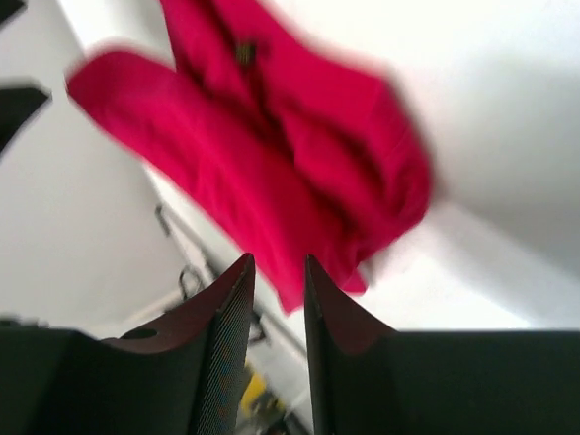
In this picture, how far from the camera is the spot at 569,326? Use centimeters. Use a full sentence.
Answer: Along the camera's viewing axis, the spot at 569,326 is 15 cm out.
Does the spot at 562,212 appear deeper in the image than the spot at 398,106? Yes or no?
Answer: no
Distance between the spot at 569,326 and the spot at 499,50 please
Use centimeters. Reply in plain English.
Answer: Straight-line distance, the spot at 569,326 to the spot at 499,50: 11 cm.
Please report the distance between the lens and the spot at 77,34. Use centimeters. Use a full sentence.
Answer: The distance between the lens and the spot at 77,34 is 59 cm.
